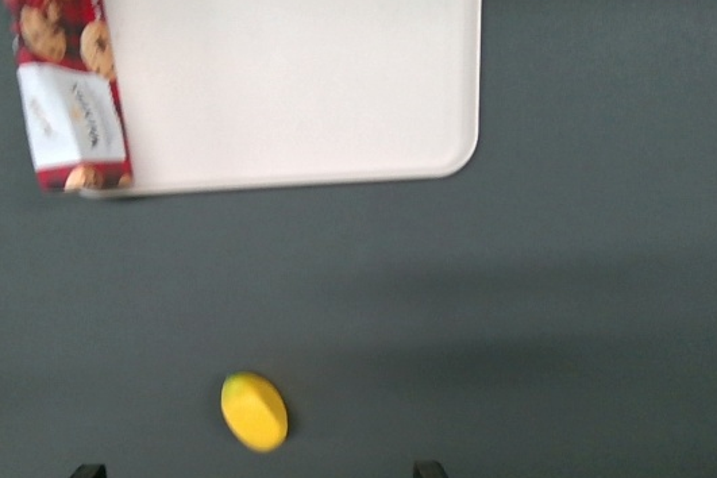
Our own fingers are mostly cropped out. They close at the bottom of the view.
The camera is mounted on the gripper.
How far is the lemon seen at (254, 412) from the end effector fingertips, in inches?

13.7

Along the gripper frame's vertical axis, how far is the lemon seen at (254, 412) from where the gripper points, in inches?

4.5 down

